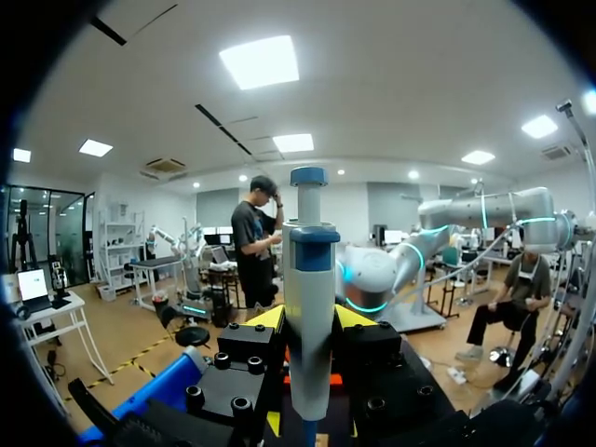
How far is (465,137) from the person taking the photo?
2.122 metres

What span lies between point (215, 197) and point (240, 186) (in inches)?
36.24

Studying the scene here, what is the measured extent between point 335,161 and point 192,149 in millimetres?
2664

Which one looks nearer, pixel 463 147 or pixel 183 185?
pixel 463 147

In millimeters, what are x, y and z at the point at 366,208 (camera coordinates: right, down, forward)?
(1621, -690, 5270)

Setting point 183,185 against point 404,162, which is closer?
point 404,162

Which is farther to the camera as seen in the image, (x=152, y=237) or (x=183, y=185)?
(x=183, y=185)

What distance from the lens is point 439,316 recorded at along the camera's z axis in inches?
75.88

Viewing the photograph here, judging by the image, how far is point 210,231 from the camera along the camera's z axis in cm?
550.4

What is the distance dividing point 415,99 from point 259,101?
5.796ft

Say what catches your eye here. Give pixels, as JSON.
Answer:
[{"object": "pipette", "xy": [310, 316]}]

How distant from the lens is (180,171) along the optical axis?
3.601 meters

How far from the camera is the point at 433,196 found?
5.150 m

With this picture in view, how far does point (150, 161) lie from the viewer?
8.782 feet

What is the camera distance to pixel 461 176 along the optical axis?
3.962 m

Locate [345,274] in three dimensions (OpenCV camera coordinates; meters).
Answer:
(0.071, 0.077, 0.360)

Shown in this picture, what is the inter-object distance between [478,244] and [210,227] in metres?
7.356

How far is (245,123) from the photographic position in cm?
223.7
